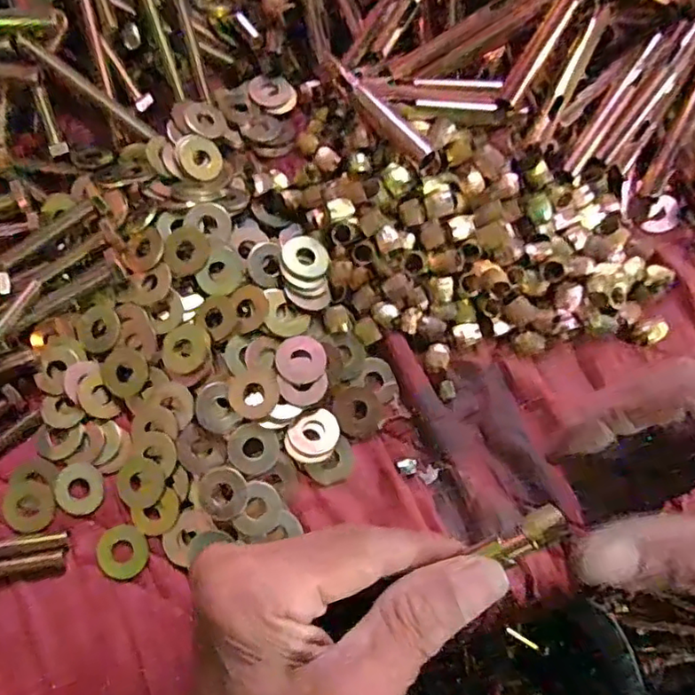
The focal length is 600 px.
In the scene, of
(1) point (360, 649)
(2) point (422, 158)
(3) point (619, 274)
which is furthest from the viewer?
(3) point (619, 274)

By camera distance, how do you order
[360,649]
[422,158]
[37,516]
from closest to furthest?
1. [360,649]
2. [37,516]
3. [422,158]

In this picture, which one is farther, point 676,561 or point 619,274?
point 619,274

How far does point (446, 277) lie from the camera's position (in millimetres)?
322

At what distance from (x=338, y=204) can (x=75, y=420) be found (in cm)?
17.1

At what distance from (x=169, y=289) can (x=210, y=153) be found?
0.290 feet

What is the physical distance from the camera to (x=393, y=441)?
0.303m

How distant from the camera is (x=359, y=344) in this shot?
1.019ft

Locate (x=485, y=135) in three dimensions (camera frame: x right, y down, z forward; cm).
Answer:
(6.7, -10.8, 33.3)

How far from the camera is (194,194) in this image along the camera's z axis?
314mm

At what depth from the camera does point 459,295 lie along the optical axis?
32.3 cm

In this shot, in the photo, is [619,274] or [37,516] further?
[619,274]

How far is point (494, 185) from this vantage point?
12.87 inches

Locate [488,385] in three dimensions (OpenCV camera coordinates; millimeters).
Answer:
(69, 21, 320)

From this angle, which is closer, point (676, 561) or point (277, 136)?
point (676, 561)

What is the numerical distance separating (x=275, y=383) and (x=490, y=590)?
0.139 m

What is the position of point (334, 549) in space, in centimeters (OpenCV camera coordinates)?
(-0.5, 6.4, 18.4)

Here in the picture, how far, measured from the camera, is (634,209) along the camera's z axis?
35.5 centimetres

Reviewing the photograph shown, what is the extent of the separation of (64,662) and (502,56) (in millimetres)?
375

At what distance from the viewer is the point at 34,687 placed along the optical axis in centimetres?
24.0

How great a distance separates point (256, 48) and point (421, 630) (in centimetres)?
33.1

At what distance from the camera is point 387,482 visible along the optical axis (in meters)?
0.293

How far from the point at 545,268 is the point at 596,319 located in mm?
37
